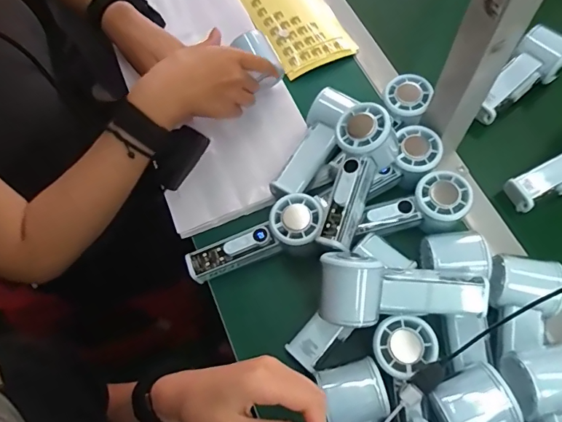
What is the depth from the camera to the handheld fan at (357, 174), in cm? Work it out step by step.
Opposite edges: (373, 103), (347, 252)
Real size across the line of sight ≈ 15.8 cm
Size in pixels = sqrt((373 - 347)^2 + (252 - 103)^2) = 151 px
Focal length ≈ 440 px
Distance from the camera = focal length * real size / size in pixels = 440 * 15.8 / 151 = 46.0 cm
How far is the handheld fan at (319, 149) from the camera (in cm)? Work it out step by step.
Opposite edges: (337, 90), (277, 198)
Real size across the line of sight ≈ 14.7 cm
Size in pixels = sqrt((337 - 277)^2 + (198 - 90)^2) = 124 px
Distance from the camera = focal length * real size / size in pixels = 440 * 14.7 / 124 = 52.2 cm
